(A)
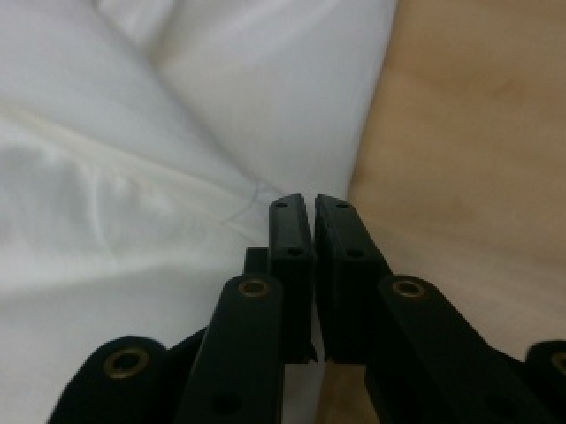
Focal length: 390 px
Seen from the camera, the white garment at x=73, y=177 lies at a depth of 16.9 centimetres.
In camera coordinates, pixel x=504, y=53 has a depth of 17.3 centimetres.
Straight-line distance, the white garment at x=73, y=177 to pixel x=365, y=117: 13.1 centimetres.
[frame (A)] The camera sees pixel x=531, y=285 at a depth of 12.7 centimetres.
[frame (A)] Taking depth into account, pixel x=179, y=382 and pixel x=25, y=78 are 19.2 centimetres apart.
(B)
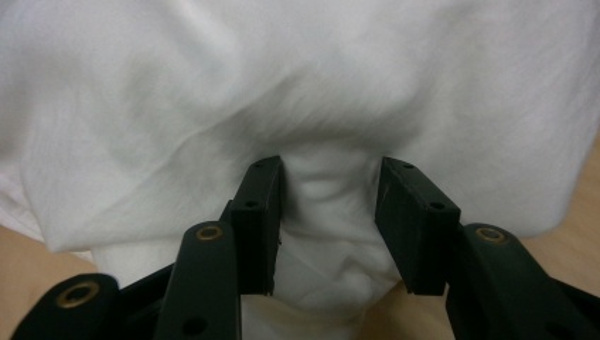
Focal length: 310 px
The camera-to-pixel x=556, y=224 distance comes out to 12.8 centimetres.
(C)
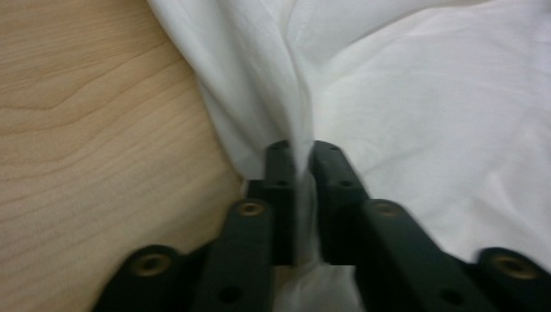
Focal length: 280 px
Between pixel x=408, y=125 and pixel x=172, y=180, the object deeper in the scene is pixel x=408, y=125.
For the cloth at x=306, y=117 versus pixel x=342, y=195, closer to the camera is pixel x=342, y=195.
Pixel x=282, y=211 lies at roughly 7.9 centimetres from the camera.
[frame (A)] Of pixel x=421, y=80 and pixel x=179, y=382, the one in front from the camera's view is pixel x=179, y=382.
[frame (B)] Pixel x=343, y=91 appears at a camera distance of 12.0 centimetres.
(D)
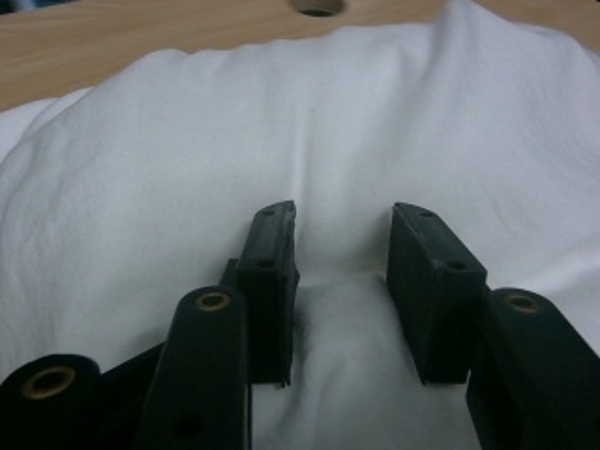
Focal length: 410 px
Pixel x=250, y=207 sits 12.2 centimetres from the camera.
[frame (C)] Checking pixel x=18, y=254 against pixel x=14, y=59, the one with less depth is pixel x=18, y=254.
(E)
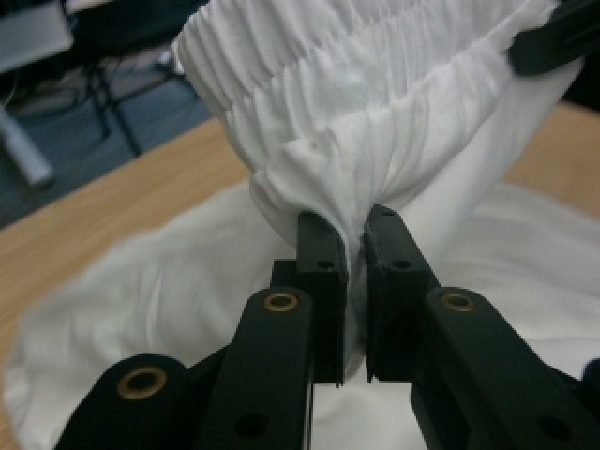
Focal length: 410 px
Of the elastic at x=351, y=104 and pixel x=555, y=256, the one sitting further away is pixel x=555, y=256.
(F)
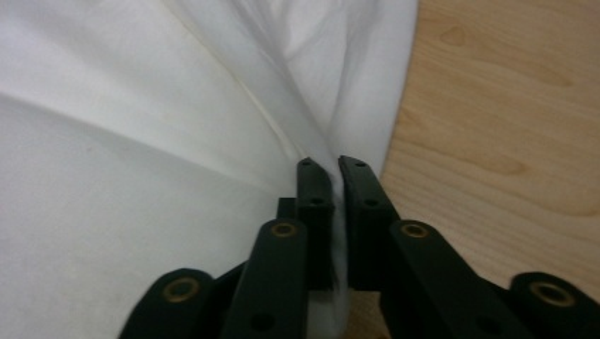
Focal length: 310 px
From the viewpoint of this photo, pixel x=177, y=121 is 11.0 centimetres away.
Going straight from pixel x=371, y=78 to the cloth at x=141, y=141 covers 9.0 centimetres.
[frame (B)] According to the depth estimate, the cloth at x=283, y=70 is 9.6 centimetres from the camera.
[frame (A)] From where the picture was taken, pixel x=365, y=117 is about 16.0 centimetres away.
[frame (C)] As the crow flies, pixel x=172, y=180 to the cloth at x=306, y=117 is 6.4 centimetres.
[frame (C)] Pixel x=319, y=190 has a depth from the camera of 8.7 centimetres.
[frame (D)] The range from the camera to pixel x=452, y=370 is 8.0 centimetres.
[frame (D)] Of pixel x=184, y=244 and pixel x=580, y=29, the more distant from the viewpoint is pixel x=580, y=29.
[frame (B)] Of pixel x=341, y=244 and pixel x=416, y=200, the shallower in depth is pixel x=416, y=200.
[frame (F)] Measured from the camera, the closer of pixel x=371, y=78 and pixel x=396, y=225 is pixel x=396, y=225.
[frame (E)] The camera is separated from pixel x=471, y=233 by 33.5 centimetres.
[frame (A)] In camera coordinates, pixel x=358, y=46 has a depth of 17.6 centimetres.
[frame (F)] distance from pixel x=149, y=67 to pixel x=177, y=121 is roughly 3.3 centimetres
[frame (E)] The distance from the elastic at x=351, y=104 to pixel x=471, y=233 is 26.6 centimetres.
